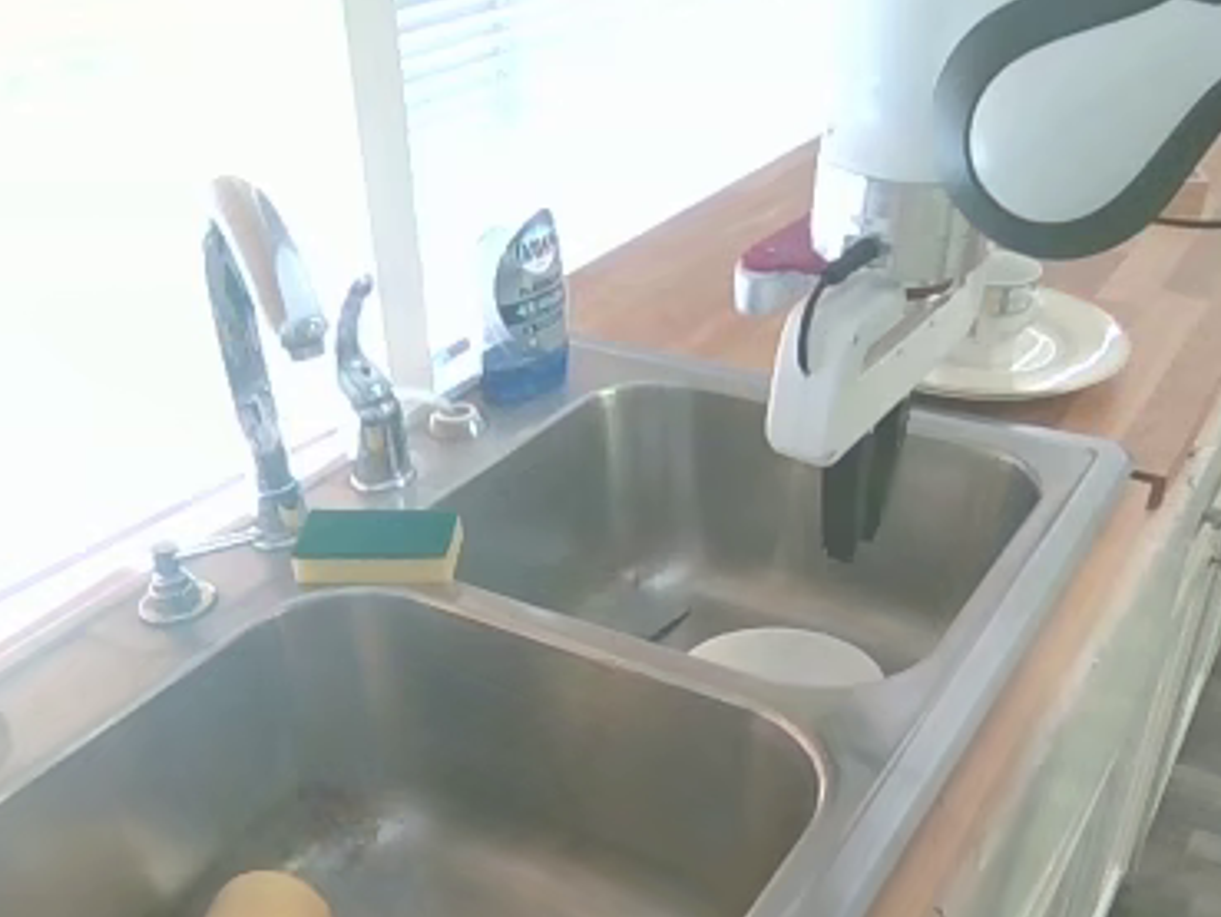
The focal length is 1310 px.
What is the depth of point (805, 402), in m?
0.624
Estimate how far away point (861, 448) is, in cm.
69.6
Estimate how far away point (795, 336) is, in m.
0.616
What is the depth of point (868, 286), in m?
0.634
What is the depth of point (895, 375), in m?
0.680
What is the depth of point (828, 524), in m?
0.744
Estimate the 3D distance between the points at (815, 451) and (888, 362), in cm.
7.1
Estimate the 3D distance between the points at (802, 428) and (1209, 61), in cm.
23.3
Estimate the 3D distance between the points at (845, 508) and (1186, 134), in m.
0.291
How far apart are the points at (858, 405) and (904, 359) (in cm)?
5.8
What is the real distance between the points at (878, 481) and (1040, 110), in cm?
29.6
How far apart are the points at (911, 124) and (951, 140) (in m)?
0.086
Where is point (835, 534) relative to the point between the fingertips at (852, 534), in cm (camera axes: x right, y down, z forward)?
-1.3, 0.1, -2.2
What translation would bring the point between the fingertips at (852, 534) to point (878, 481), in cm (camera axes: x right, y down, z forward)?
1.3, -3.0, -1.1
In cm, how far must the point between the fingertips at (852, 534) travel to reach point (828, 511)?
3.7
